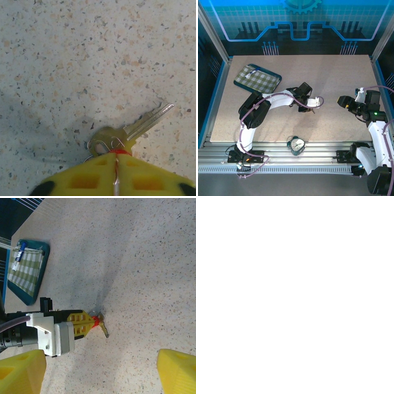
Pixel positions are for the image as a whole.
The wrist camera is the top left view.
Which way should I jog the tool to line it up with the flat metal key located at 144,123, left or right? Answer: right
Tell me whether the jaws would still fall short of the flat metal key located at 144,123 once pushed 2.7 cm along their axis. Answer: no
